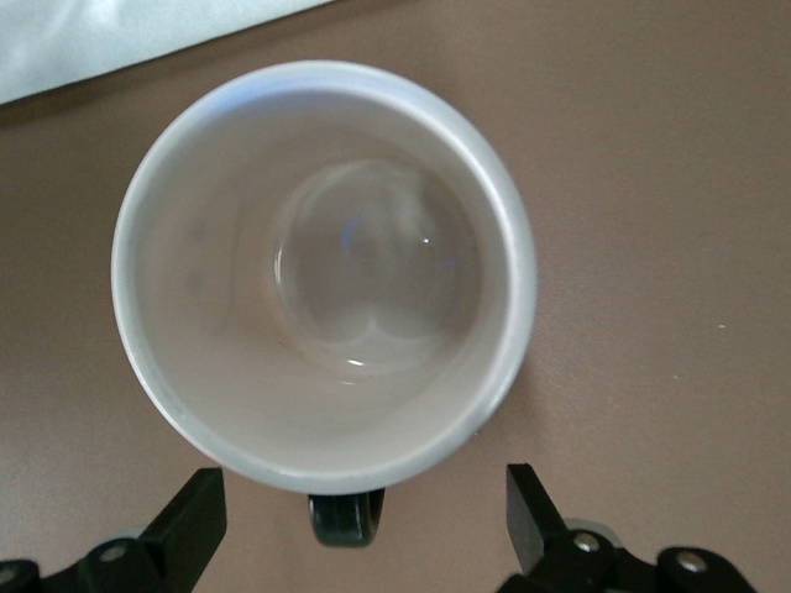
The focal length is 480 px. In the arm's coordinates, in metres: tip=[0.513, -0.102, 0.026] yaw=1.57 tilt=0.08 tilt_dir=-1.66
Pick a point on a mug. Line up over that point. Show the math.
Mug: at (325, 260)
Spot straight below the gripper: (366, 472)
Gap right in the image ~ -0.020 m
Gap up in the image ~ 0.072 m
Image right, in the arm's axes = (cos(yaw), sin(yaw)) = (cos(1.57), sin(1.57)) = (0.001, 1.000)
Image up, in the arm's axes = (-sin(yaw), cos(yaw)) = (-1.000, 0.001)
Move = gap right * image right + gap up * image up = -0.020 * (0.001, 1.000) + 0.072 * (-1.000, 0.001) = (-0.072, -0.020) m
Goal = tip + move = (0.513, -0.102) + (-0.072, -0.020) = (0.441, -0.122) m
Length of the move = sqrt((-0.072)**2 + (-0.020)**2) = 0.075 m
Lined up before moving (within 0.02 m)? 0.075 >= 0.02, so no
